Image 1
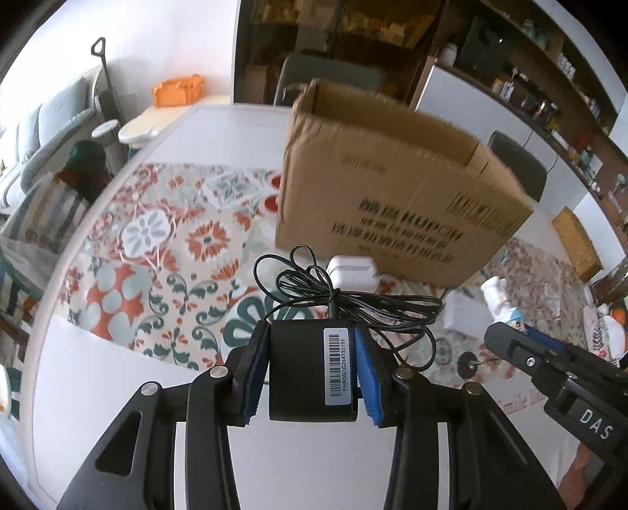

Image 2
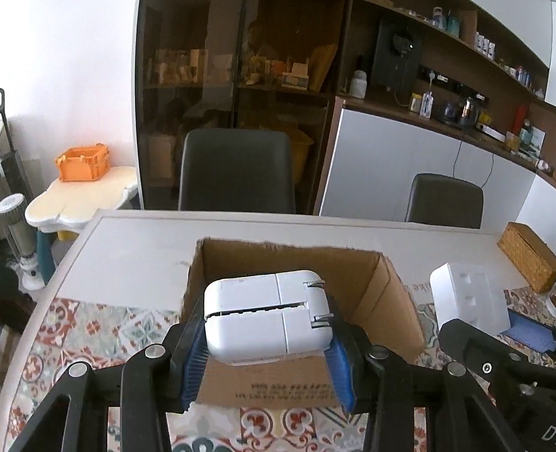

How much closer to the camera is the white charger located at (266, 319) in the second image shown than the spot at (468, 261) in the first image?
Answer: 13.3 cm
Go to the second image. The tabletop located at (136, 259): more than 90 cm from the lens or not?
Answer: nope
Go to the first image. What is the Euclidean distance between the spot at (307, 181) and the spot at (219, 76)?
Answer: 150.5 cm
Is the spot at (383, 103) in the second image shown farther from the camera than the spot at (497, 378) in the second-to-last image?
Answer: yep
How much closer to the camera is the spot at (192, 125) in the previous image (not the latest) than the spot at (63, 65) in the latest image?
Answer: 57.0 cm
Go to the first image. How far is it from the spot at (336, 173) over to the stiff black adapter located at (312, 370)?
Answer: 13.4 cm
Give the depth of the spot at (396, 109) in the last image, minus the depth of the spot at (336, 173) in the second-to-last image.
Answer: 92.9 cm
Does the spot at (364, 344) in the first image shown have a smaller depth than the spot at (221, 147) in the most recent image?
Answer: yep
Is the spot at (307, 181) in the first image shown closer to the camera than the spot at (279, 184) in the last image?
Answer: yep
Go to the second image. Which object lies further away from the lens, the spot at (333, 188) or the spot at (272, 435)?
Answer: the spot at (333, 188)
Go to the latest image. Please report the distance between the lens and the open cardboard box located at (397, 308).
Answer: 28.0 cm
